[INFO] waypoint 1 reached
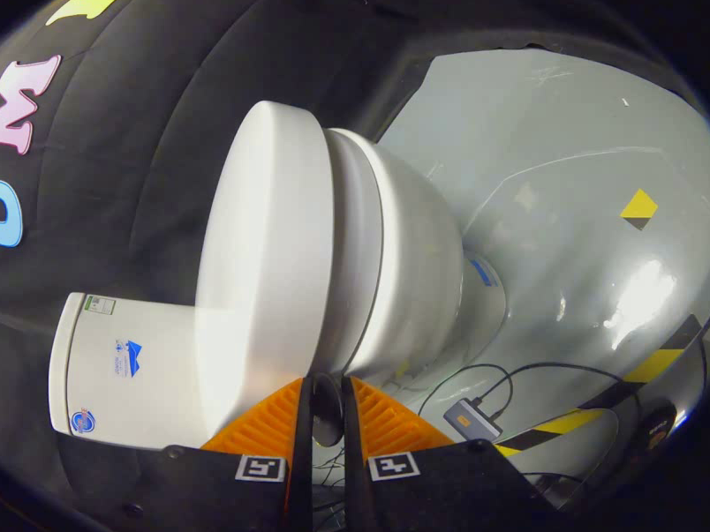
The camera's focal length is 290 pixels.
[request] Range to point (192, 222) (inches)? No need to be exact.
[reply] 31 inches
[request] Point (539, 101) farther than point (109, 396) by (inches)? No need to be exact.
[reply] 4 inches
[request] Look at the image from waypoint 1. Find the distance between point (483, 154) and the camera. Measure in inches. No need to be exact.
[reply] 20 inches
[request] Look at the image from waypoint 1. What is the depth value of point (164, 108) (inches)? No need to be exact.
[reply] 20 inches
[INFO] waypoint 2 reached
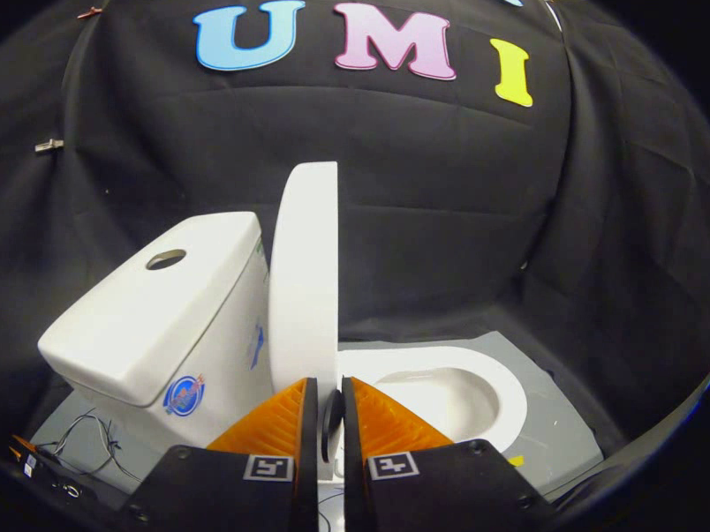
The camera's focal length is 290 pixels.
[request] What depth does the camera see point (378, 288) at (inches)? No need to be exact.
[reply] 40 inches
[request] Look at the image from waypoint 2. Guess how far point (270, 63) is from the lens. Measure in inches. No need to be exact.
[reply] 23 inches
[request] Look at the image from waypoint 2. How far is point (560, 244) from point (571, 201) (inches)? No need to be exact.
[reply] 8 inches
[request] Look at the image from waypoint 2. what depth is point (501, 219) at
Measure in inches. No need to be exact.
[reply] 37 inches
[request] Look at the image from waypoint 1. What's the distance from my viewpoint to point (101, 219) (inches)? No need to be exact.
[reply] 24 inches
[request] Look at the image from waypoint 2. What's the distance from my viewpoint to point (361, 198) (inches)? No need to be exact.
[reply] 32 inches
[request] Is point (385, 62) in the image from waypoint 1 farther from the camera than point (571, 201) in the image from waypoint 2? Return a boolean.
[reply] false
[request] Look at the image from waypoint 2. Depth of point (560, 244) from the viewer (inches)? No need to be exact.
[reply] 37 inches
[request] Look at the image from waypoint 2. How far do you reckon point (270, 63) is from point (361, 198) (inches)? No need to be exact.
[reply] 21 inches
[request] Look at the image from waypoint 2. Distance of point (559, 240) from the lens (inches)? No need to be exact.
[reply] 37 inches
